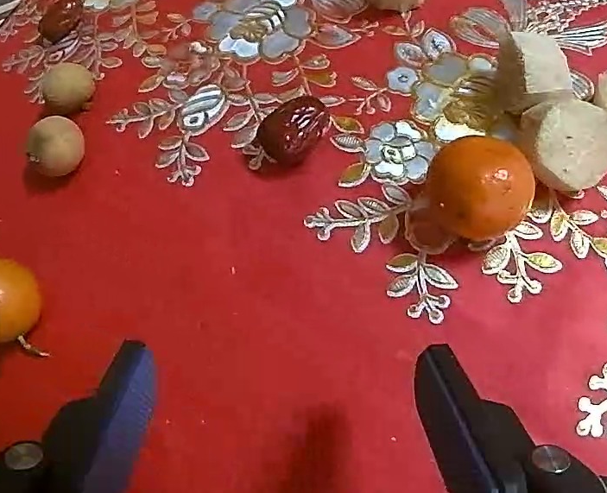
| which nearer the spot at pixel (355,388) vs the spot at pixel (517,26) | spot at pixel (355,388) |
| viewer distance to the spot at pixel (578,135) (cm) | 16 |
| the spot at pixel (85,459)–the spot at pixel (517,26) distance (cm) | 22 |
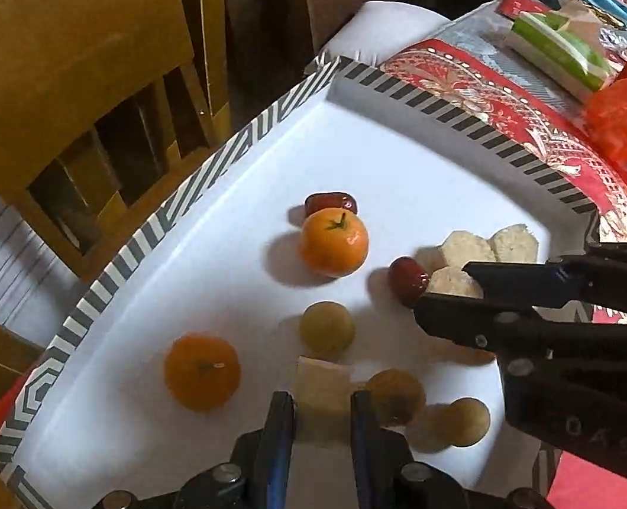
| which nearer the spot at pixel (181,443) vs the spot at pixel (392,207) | spot at pixel (181,443) |
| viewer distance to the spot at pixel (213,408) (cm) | 14 |
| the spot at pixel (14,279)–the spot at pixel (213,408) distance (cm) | 59 |
